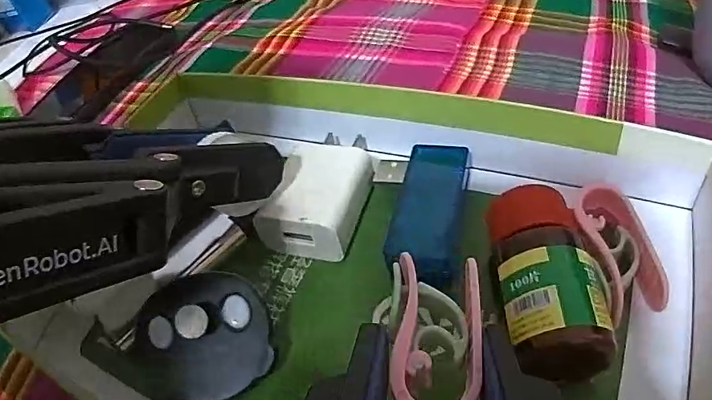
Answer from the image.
Does the jar stretch wider than 60 millimeters?
A. Yes B. No
B
camera to the jar distance pls
A. 41 millimeters B. 24 millimeters C. 71 millimeters D. 122 millimeters
D
